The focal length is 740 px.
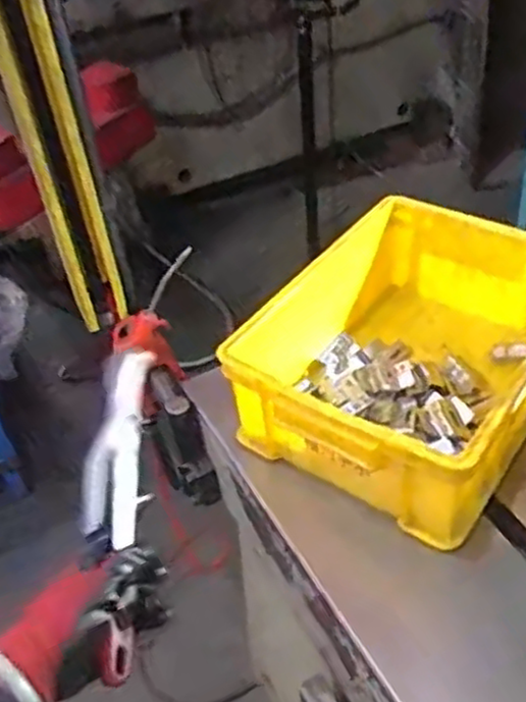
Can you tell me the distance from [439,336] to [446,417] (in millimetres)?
160

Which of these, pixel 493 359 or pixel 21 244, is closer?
pixel 493 359

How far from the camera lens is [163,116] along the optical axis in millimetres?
2266

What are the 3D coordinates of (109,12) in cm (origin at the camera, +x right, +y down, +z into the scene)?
(-50.8, -112.3, 244.2)

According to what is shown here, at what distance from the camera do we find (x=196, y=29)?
2473 mm

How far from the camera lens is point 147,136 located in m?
2.29

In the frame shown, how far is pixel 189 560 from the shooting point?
5.313ft

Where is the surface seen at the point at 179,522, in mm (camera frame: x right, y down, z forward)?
(-177, 366, 1597)

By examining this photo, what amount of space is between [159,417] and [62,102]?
386 mm

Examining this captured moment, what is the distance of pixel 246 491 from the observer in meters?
0.75

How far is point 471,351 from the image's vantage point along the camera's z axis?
843 mm

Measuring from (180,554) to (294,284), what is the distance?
100.8cm

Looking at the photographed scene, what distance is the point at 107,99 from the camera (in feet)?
6.73

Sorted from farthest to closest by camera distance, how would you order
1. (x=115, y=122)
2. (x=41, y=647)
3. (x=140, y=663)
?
(x=115, y=122) → (x=140, y=663) → (x=41, y=647)

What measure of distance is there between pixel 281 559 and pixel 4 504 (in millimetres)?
1446

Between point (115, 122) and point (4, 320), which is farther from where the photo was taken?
point (115, 122)

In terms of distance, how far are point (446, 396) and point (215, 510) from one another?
0.94m

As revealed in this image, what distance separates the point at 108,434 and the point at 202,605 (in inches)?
44.54

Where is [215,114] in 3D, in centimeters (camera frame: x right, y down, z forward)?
(-17.6, -88.1, 273.3)

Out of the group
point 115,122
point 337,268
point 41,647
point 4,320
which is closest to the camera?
point 41,647

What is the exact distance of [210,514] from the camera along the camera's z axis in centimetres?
159.1

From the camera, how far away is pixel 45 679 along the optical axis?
511 mm

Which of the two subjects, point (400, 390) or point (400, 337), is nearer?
point (400, 390)
